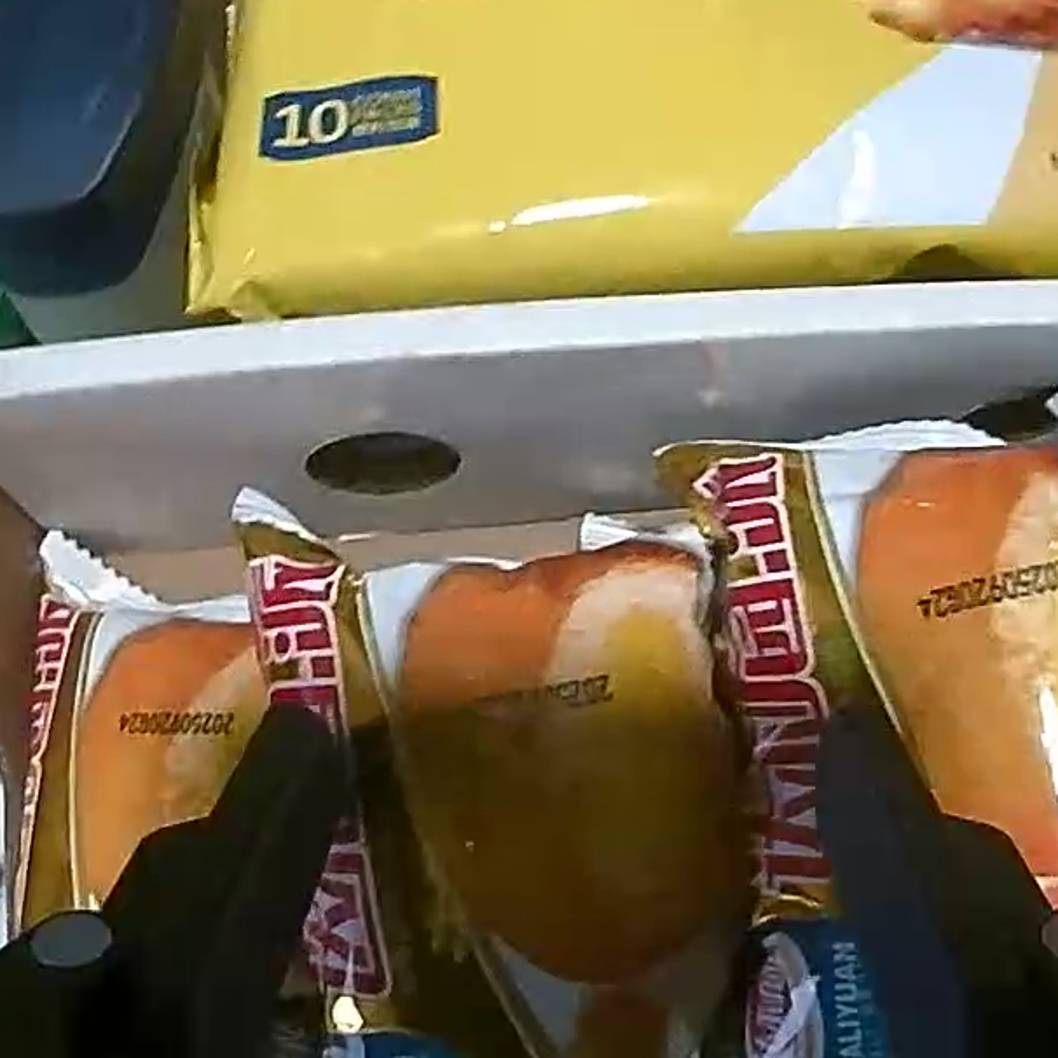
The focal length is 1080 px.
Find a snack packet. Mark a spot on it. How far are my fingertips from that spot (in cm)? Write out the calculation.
Where the fingertips would meet: at (569, 743), depth ≈ 13.1 cm
Snack packet: at (563, 742), depth ≈ 12.2 cm
Forward = object depth - fingertip depth = 12.2 - 13.1 = -0.9 cm
Right of the fingertips ≈ -0.1 cm
Down from the fingertips ≈ -0.2 cm
Distance = sqrt(forward^2 + right^2 + down^2) = sqrt((-0.9)^2 + (-0.1)^2 + (-0.2)^2) = 0.9 cm
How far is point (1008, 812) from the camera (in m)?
0.11
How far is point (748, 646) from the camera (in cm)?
12.3
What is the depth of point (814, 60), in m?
0.17
